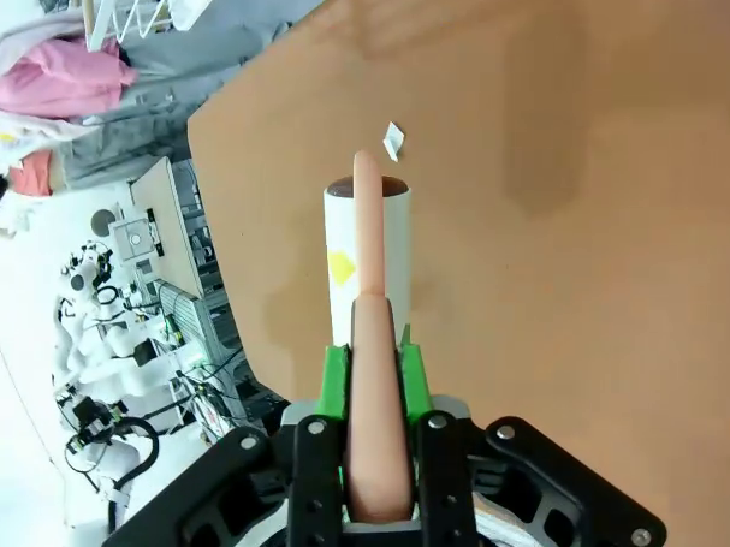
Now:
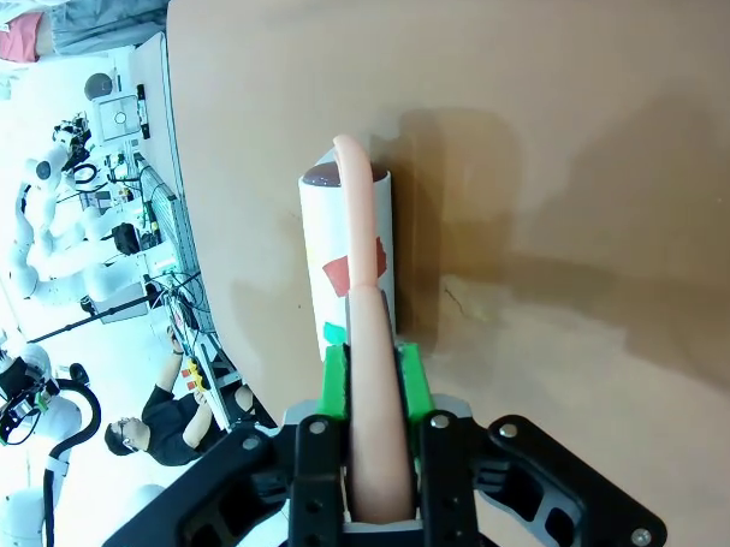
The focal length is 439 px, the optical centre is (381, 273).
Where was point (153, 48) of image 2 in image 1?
[159, 174]
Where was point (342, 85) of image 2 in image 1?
[314, 133]
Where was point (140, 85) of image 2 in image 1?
[149, 209]
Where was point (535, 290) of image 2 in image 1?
[398, 174]
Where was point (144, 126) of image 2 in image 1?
[158, 246]
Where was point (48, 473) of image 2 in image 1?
[112, 503]
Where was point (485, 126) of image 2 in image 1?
[367, 123]
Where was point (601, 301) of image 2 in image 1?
[416, 162]
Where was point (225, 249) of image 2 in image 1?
[256, 279]
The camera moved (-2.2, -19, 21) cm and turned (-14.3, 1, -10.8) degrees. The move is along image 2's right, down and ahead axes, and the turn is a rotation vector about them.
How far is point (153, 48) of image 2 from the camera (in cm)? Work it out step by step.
In image 1: (159, 174)
Lens distortion: too large to triangulate
Estimated depth ≈ 132.0 cm
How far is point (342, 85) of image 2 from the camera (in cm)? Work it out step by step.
In image 1: (314, 133)
Lens distortion: too large to triangulate
Estimated depth ≈ 22.6 cm
